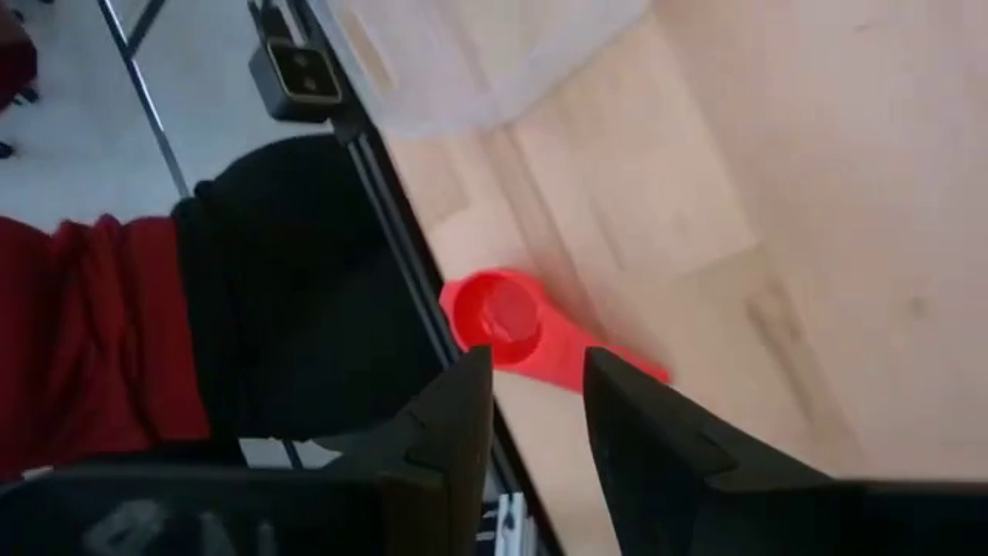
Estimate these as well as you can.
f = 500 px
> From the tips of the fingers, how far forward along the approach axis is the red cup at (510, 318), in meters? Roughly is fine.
0.19 meters
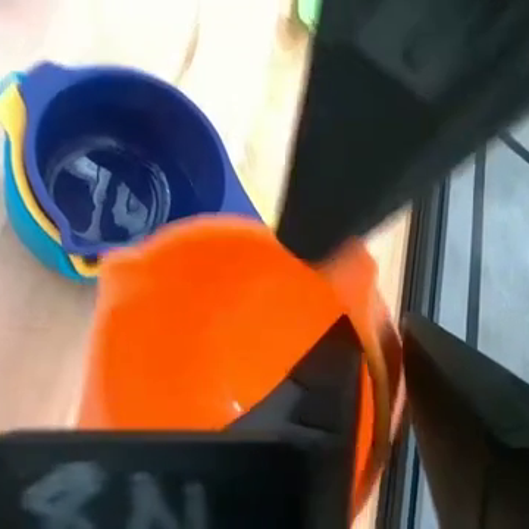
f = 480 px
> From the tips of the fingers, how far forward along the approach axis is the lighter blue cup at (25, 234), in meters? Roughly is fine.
0.07 meters
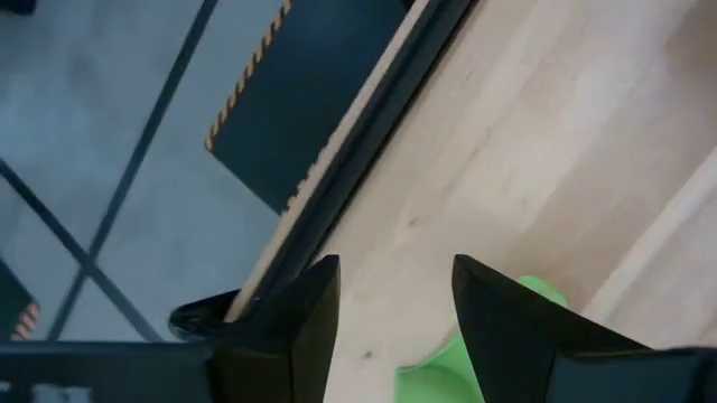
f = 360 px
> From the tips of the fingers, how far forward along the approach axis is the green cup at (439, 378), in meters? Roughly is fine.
0.06 meters
